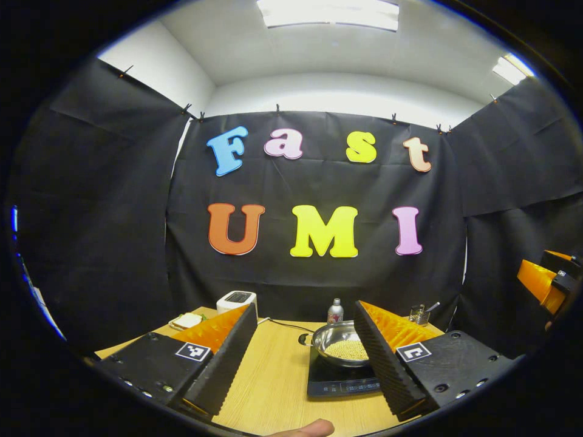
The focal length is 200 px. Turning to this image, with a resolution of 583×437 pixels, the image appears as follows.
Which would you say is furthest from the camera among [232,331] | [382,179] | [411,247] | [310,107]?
[310,107]

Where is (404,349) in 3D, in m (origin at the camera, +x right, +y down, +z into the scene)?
(0.050, 0.069, 0.058)

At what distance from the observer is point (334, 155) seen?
3.531 feet

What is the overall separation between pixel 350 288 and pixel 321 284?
0.150 m

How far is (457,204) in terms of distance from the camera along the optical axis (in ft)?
2.745

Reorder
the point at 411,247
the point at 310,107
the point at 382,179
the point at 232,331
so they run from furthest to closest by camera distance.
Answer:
1. the point at 310,107
2. the point at 382,179
3. the point at 411,247
4. the point at 232,331

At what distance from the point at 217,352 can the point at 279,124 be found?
1.326m

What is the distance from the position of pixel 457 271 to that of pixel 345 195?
2.652 feet

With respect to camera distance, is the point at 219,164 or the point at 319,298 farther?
the point at 219,164

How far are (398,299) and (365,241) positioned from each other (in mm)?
402

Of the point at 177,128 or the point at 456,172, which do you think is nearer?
the point at 456,172

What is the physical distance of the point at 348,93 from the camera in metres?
1.392

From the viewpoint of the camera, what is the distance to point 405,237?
2.957ft

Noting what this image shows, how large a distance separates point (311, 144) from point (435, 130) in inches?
38.97

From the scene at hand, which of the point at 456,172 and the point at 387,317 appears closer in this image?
the point at 387,317

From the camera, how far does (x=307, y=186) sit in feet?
3.399

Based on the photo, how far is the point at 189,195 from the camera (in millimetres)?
1033

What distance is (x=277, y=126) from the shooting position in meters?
1.135

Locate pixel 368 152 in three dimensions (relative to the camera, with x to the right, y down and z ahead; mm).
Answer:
(471, -474, 1073)

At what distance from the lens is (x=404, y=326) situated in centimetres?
8.7

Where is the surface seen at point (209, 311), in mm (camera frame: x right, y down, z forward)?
(-414, 503, 788)

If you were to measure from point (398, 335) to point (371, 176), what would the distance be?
109.3 cm

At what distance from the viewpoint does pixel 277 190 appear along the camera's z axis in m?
1.037
